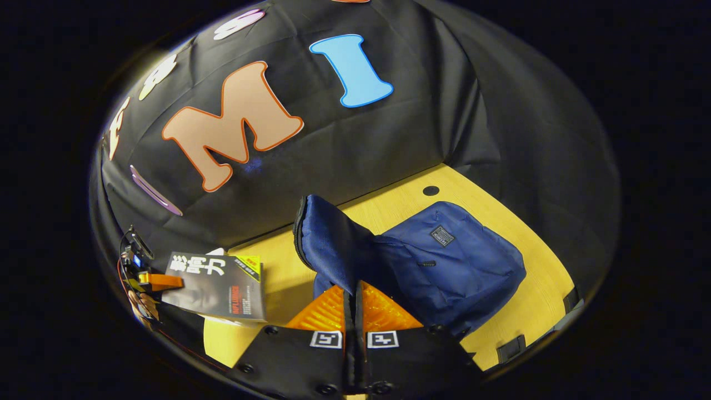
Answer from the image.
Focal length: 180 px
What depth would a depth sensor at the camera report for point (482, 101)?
365 mm.
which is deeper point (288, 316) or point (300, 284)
Point (300, 284).
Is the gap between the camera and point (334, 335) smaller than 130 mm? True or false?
True.
